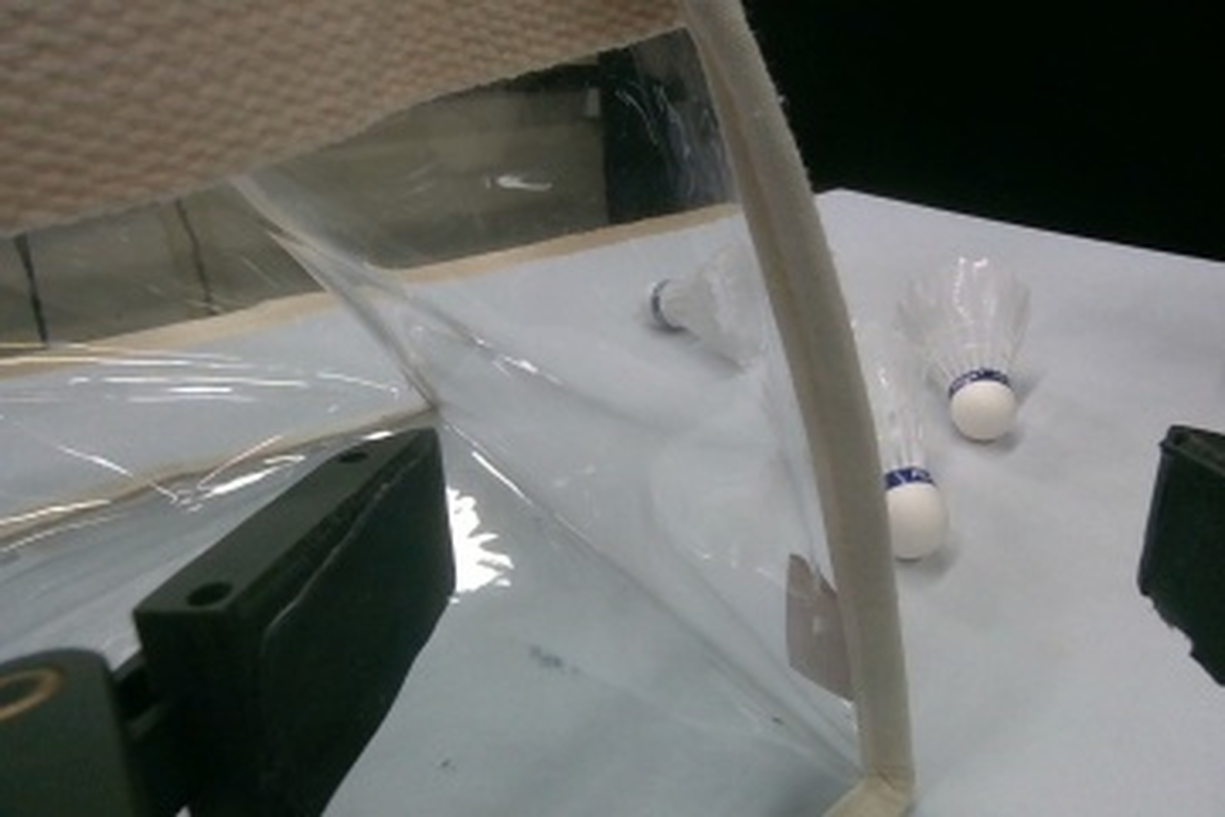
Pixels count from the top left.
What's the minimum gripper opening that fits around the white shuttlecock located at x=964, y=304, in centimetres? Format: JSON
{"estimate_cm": 5.0}
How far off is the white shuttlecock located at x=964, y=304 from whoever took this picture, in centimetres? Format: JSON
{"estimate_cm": 32.4}
